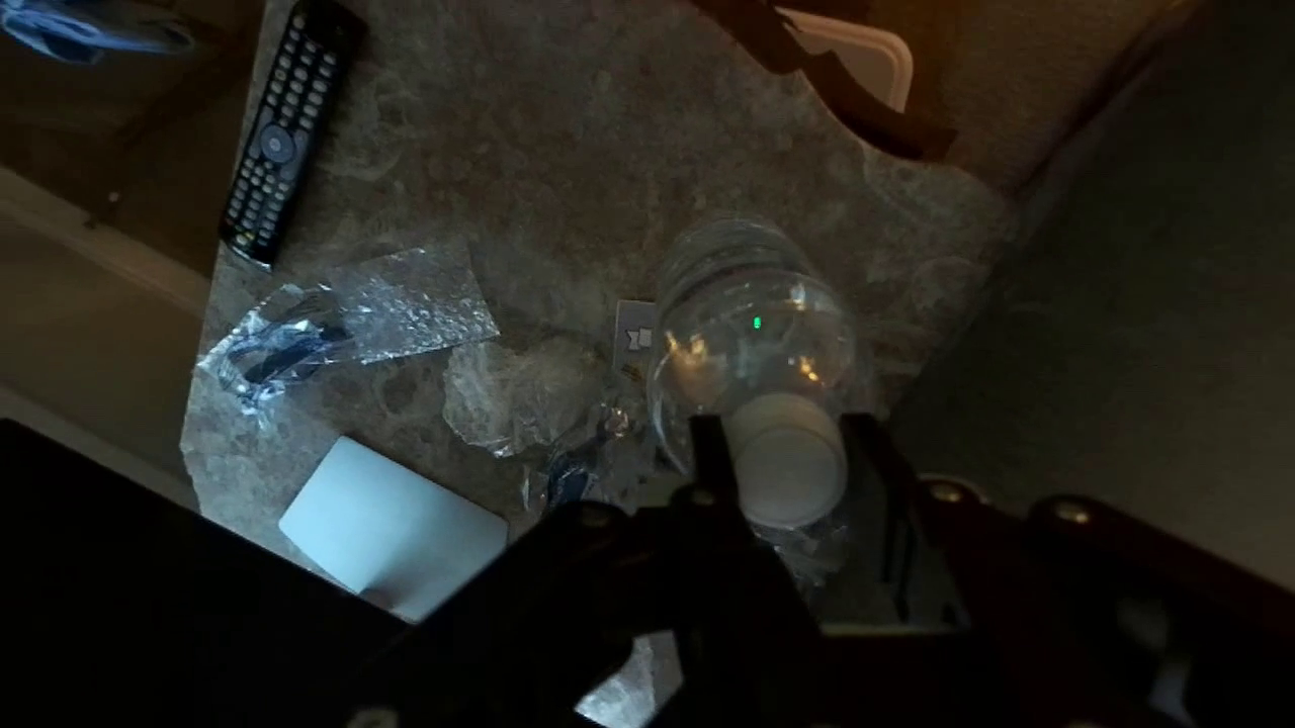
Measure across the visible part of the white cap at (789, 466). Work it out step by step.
True size ≈ 3.0 cm
Endpoints: (774, 393), (802, 525)
Size in pixels = √((802 − 774)² + (525 − 393)²) = 135 px
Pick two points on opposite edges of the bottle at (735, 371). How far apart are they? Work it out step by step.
True size ≈ 5.8 cm
Endpoints: (652, 365), (852, 381)
Size in pixels = √((852 − 652)² + (381 − 365)²) = 201 px
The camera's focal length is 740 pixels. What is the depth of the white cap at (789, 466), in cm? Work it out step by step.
Depth = focal length × true size ÷ size in pixels = 740 × 3.0 ÷ 135 = 16.4 cm
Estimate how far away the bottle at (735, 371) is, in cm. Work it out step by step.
Depth = focal length × true size ÷ size in pixels = 740 × 5.8 ÷ 201 = 21.4 cm
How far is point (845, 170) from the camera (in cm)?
49.5
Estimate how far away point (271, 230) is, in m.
0.573
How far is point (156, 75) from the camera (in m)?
1.176
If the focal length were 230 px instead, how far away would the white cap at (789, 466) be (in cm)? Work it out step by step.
Depth = focal length × true size ÷ size in pixels = 230 × 3.0 ÷ 135 = 5.1 cm
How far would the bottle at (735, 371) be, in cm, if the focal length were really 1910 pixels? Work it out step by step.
Depth = focal length × true size ÷ size in pixels = 1910 × 5.8 ÷ 201 = 55.1 cm
